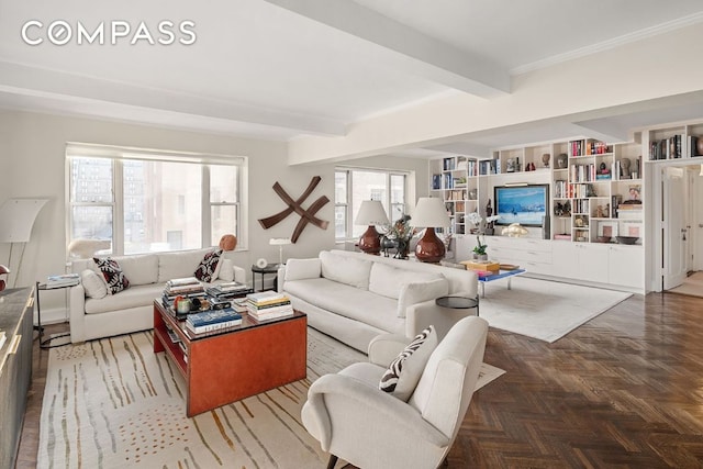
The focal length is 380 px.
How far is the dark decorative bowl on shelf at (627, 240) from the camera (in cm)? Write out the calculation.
Edges: (616, 238), (638, 239)
Actual size ≈ 36.7 cm
Size in the image = √((638 − 616)² + (239 − 238)²) = 22 px
Distance = focal length × actual size / size in the image = 380 × 36.7 / 22 = 633.9 cm
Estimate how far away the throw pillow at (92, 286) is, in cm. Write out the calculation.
Edges: (94, 270), (94, 299)
Actual size ≈ 29.3 cm
Size in the image = 299 − 270 = 29 px
Distance = focal length × actual size / size in the image = 380 × 29.3 / 29 = 383.9 cm
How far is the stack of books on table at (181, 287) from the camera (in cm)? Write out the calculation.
Edges: (163, 290), (205, 286)
Actual size ≈ 39.8 cm
Size in the image = √((205 − 163)² + (290 − 286)²) = 42 px
Distance = focal length × actual size / size in the image = 380 × 39.8 / 42 = 360.1 cm
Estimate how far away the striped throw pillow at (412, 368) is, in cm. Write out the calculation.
Edges: (429, 325), (393, 395)
Actual size ≈ 36.8 cm
Size in the image = √((429 − 393)² + (395 − 325)²) = 79 px
Distance = focal length × actual size / size in the image = 380 × 36.8 / 79 = 177.0 cm
